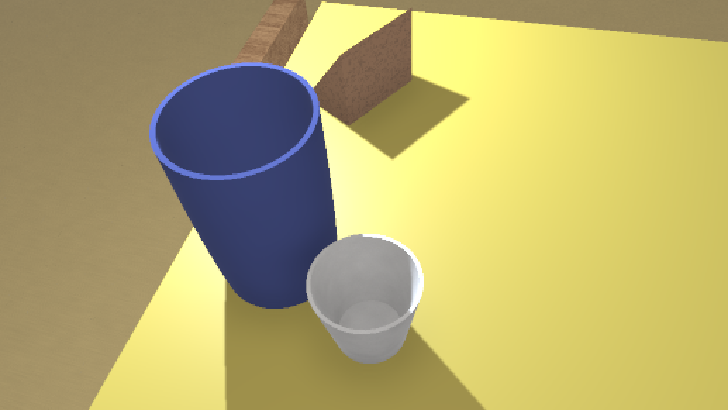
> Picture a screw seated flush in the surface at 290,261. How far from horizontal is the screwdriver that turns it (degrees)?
2
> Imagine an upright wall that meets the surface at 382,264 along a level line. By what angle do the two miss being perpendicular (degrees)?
80
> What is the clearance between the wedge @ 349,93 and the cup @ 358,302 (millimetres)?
201
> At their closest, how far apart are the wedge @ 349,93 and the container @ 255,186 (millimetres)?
122
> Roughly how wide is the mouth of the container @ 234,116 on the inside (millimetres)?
103
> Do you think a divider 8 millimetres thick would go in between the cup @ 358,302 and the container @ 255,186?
Yep.
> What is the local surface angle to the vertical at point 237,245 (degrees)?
1
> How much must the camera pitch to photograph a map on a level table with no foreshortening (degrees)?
40
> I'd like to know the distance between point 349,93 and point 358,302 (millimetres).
224
